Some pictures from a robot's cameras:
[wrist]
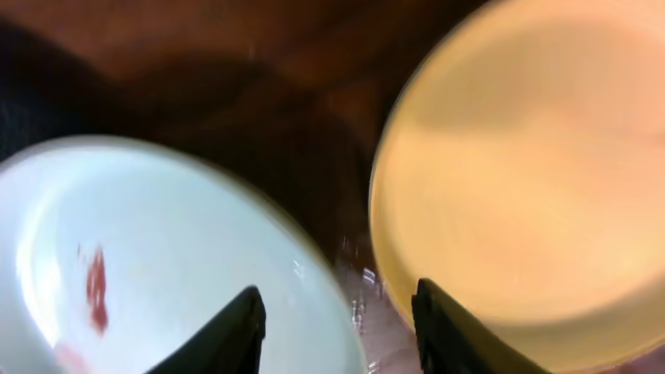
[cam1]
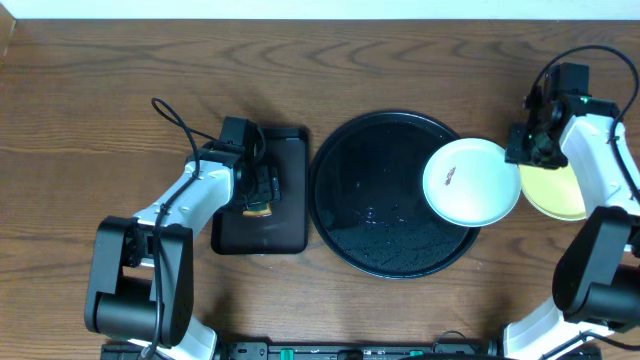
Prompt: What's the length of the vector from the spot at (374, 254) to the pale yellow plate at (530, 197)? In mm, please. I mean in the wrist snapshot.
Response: Best guess: 84 mm.

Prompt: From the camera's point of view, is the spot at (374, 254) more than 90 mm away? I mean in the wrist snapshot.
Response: yes

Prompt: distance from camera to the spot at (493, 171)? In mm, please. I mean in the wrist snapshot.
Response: The spot at (493, 171) sits about 165 mm away.

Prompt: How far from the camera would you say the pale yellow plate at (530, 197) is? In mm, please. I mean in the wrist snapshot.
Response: Approximately 169 mm.

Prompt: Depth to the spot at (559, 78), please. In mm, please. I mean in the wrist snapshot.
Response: That's 152 mm.

